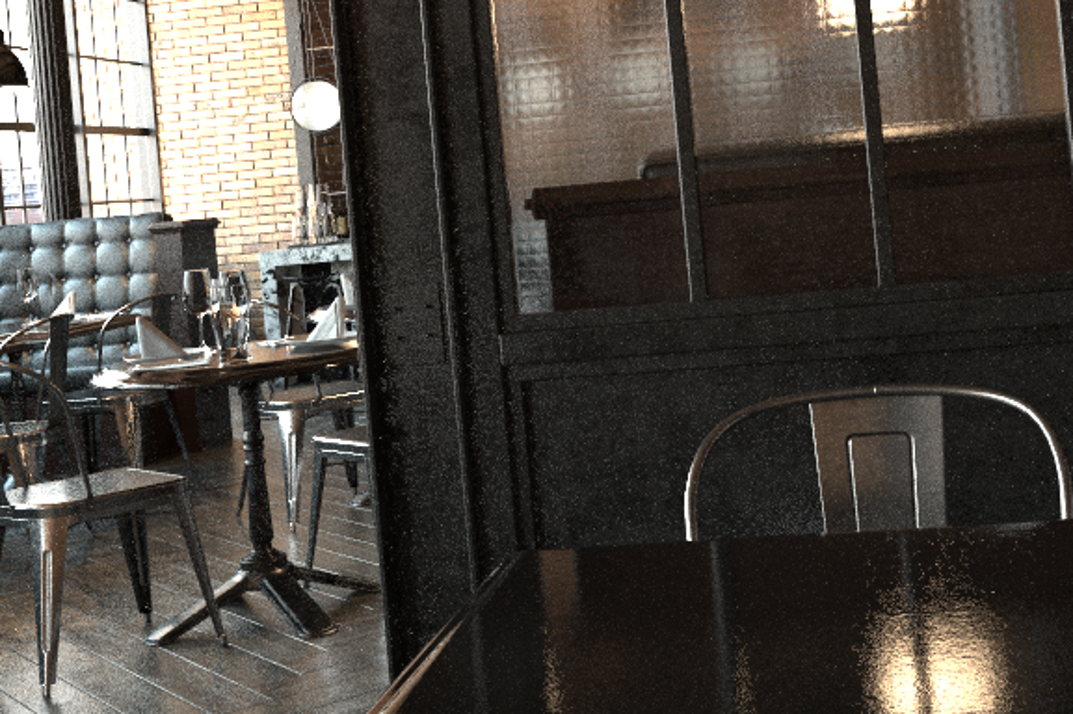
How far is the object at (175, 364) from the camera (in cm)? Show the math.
Edge pixels: (131, 367), (220, 361)
Actual span ≈ 24.4 cm
Apparent span = √((220 − 131)² + (367 − 361)²) = 89 px
Focal length ≈ 1650 px
Distance = focal length × actual span / apparent span = 1650 × 24.4 / 89 = 452.4 cm
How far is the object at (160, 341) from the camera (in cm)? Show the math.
Edge pixels: (134, 319), (207, 355)
Actual span ≈ 23.2 cm
Apparent span = √((207 − 134)² + (355 − 319)²) = 81 px
Distance = focal length × actual span / apparent span = 1650 × 23.2 / 81 = 472.6 cm
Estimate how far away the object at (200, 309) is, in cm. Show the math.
Edge pixels: (193, 268), (204, 351)
Actual span ≈ 24.7 cm
Apparent span = √((204 − 193)² + (351 − 268)²) = 84 px
Distance = focal length × actual span / apparent span = 1650 × 24.7 / 84 = 485.2 cm
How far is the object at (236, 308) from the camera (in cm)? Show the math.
Edge pixels: (236, 270), (232, 354)
Actual span ≈ 23.3 cm
Apparent span = √((236 − 232)² + (354 − 270)²) = 84 px
Distance = focal length × actual span / apparent span = 1650 × 23.3 / 84 = 457.7 cm
